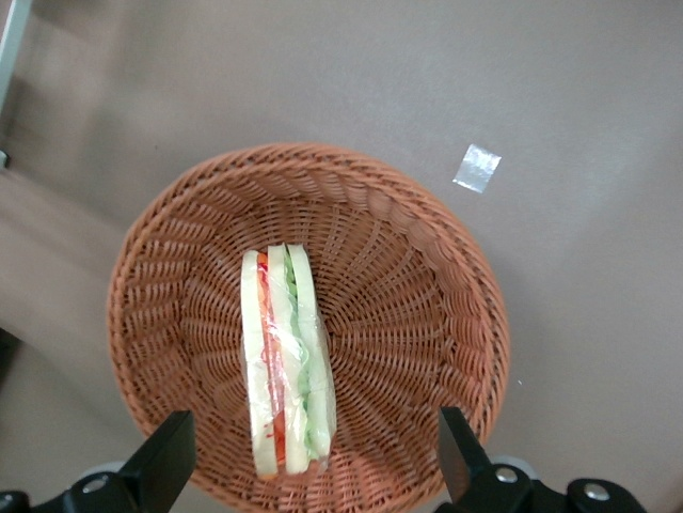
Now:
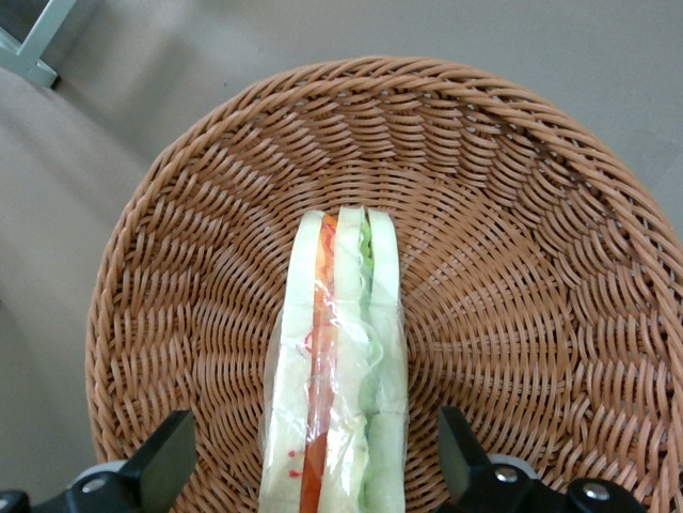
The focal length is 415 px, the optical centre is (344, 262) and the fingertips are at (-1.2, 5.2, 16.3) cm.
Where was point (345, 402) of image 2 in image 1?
[290, 390]
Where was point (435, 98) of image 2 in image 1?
[318, 170]
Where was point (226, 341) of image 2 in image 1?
[210, 344]
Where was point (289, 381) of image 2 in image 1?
[256, 385]
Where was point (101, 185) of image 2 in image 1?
[74, 240]
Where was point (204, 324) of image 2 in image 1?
[191, 334]
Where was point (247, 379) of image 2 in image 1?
[231, 366]
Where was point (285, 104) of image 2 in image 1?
[211, 186]
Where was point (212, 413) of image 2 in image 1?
[213, 391]
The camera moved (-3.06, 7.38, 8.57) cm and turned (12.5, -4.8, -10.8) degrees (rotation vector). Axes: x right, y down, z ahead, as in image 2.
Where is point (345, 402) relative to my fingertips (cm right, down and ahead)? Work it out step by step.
In image 1: (290, 390)
Lens distortion: small
With the camera's turn undone = (290, 390) rotated by (-12.5, 4.8, 10.8) degrees = (288, 485)
Disparity in y = 485 - 402 = 83 px
Pixels from centre = 485 - 262 = 223 px
Depth = (focal length × move down - pixels from centre × move ahead) / disparity = (415 × 7.38 - 223 × 8.57) / 83 = (3062.7 - 1911.11) / 83 = 1151.59 / 83 = 13.9 cm
Right of the camera = (x - centre x) × depth / focal length = (345 - 344) × 13.9 / 415 = 0.0 cm
Down from the camera = (y - centre y) × depth / focal length = (402 - 262) × 13.9 / 415 = 4.7 cm
From the fingertips = (right, down, depth) - fingertips = (0.0, 4.7, 13.9) - (-1.2, 5.2, 16.3) = (1.2, -0.5, -2.4) cm
If I closed now, would that point be between the fingertips? yes
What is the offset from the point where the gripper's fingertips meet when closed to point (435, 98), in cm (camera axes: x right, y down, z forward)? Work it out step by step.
In image 1: (318, 170)
Lens distortion: small
With the camera's turn undone = (318, 170) rotated by (-12.5, 4.8, 10.8) degrees = (362, 262)
Disparity in y = 262 - 98 = 164 px
Pixels from centre = 262 - 262 = 0 px
Depth = (focal length × move down - pixels from centre × move ahead) / disparity = (415 × 7.38 - 0 × 8.57) / 164 = (3062.7 - 0) / 164 = 3062.7 / 164 = 18.7 cm
Right of the camera = (x - centre x) × depth / focal length = (435 - 344) × 18.7 / 415 = 4.1 cm
Down from the camera = (y - centre y) × depth / focal length = (98 - 262) × 18.7 / 415 = -7.4 cm
From the fingertips = (right, down, depth) - fingertips = (4.1, -7.4, 18.7) - (-1.2, 5.2, 16.3) = (5.3, -12.6, 2.4) cm
If I closed now, would that point be between the fingertips? no
